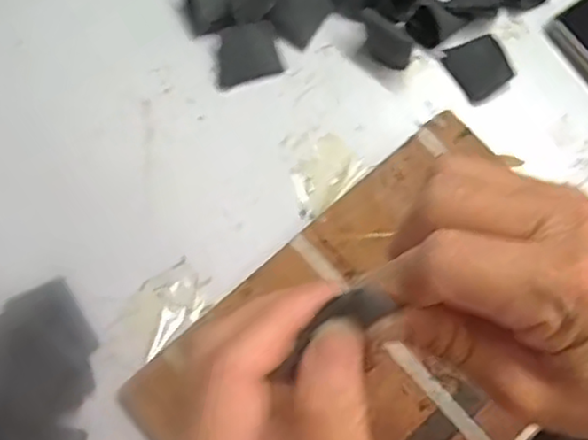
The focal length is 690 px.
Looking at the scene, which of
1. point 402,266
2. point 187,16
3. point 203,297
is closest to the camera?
point 402,266

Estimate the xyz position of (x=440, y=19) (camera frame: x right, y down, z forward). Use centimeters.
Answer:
(9.9, -13.6, 46.0)

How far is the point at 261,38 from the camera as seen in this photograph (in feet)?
1.576

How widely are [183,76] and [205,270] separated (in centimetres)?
14.1

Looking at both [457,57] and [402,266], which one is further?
[457,57]

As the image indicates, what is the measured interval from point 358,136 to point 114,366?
0.216 m

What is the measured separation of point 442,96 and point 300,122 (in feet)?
0.330

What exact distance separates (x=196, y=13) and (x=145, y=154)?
105 mm

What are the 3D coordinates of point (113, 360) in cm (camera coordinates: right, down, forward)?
(-11.0, 8.7, 43.6)

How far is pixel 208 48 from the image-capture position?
49.4 centimetres

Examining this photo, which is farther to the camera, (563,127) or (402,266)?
(563,127)

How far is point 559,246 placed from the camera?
17.9 cm

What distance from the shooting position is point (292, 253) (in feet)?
1.416

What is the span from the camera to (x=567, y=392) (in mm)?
189

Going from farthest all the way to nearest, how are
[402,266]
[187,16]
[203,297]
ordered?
[187,16]
[203,297]
[402,266]

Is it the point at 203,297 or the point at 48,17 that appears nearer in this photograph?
the point at 203,297

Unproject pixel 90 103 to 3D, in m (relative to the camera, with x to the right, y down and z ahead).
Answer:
(-0.139, -0.080, 0.490)

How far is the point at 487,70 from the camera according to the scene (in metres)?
0.457

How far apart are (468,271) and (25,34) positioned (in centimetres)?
43.1

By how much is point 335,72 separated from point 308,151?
0.206ft

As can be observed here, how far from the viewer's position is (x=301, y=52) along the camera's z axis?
485 mm

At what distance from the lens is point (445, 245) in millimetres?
185

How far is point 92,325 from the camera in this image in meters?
0.441
